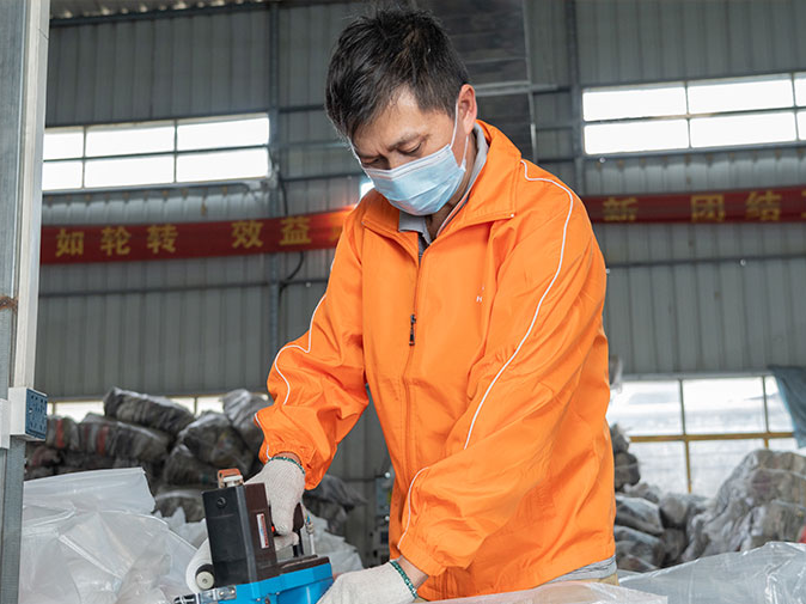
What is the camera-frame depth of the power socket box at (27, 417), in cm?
166.6
